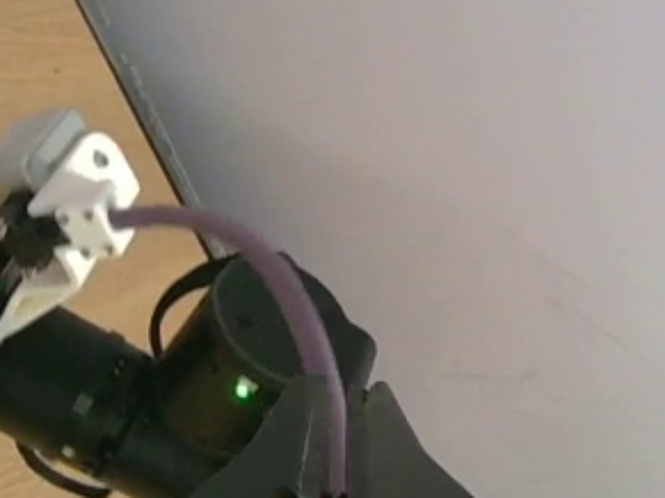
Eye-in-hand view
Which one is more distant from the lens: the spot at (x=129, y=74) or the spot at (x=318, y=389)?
Looks like the spot at (x=129, y=74).
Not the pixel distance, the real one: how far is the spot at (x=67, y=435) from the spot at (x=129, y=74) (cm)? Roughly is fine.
My estimate is 56 centimeters.
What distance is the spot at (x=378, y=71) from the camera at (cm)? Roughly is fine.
That's 75 centimeters.
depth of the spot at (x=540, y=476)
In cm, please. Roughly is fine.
Maybe 81 centimeters.
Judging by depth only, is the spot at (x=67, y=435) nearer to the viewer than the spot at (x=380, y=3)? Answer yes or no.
yes
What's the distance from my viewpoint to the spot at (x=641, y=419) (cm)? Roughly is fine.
Roughly 75 centimeters.
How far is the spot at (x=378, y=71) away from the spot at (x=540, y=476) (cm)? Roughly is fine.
Roughly 39 centimeters.
